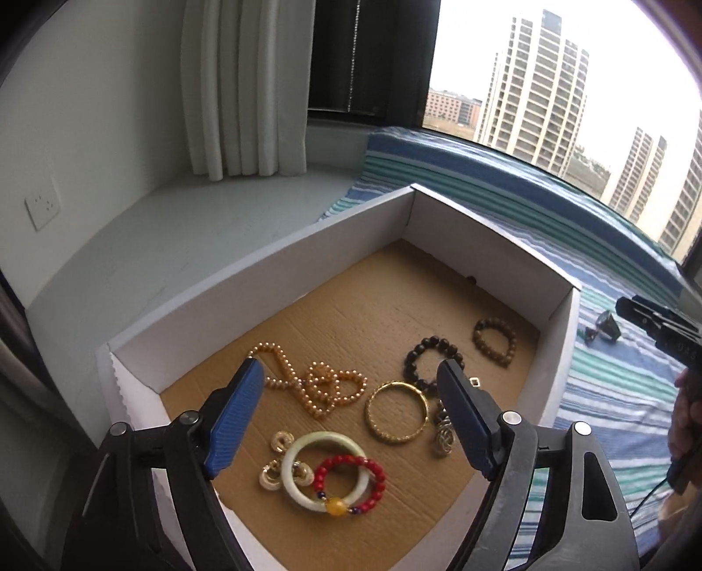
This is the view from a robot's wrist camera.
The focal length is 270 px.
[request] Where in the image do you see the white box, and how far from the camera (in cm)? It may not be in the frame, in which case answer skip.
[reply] column 272, row 264, 26.7 cm
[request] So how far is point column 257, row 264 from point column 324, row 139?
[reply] 51.8 cm.
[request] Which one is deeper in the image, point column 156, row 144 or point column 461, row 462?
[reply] Point column 156, row 144.
